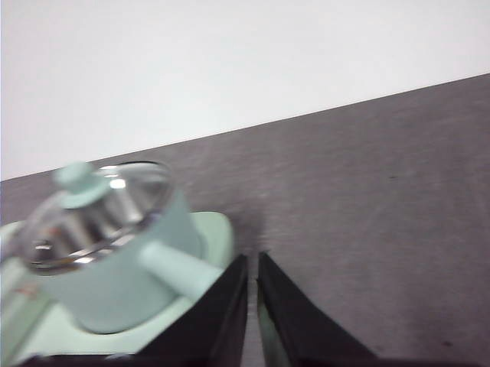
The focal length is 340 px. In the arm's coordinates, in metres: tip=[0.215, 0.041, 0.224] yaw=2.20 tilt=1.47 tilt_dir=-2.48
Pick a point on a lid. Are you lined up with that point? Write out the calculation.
Lid: pixel (104, 206)
Spot straight below the gripper: below the picture
Offset right in the picture ≈ -0.151 m
Offset up in the picture ≈ 0.173 m
Picture right, in the arm's axes = (cos(yaw), sin(yaw)) = (cos(2.20), sin(2.20)) = (-0.589, 0.808)
Picture up, in the arm's axes = (-sin(yaw), cos(yaw)) = (-0.808, -0.589)
Move = offset right × picture right + offset up × picture up = -0.151 × (-0.589, 0.808) + 0.173 × (-0.808, -0.589) = (-0.051, -0.224) m
New position = tip + move = (0.215, 0.041) + (-0.051, -0.224) = (0.164, -0.183) m
Distance to move = √((-0.051)² + (-0.224)²) = 0.230 m
Lined up (within 0.02 m)? 0.230 ≥ 0.02, so no
